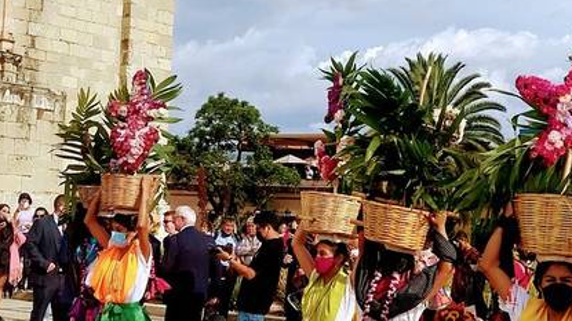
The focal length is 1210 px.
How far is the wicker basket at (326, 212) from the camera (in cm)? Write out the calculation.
Endpoints: (299, 214), (359, 214)
Actual size ≈ 34.6 cm
Apparent size = 359 - 299 = 60 px
Depth = focal length · actual size / apparent size = 1210 · 34.6 / 60 = 697.8 cm
